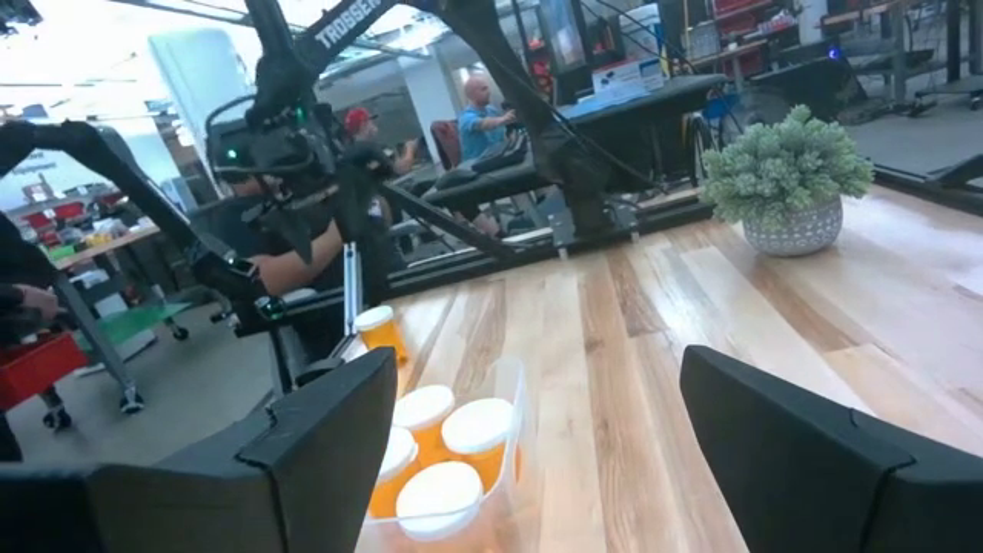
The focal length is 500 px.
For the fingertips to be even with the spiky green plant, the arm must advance 36.5 cm.
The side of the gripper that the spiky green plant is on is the right.
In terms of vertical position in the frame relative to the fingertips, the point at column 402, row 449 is further down.
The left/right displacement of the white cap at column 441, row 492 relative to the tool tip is 3.8 cm to the left.
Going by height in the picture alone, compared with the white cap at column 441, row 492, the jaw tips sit higher.
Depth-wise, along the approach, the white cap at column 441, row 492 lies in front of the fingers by 10.7 cm.
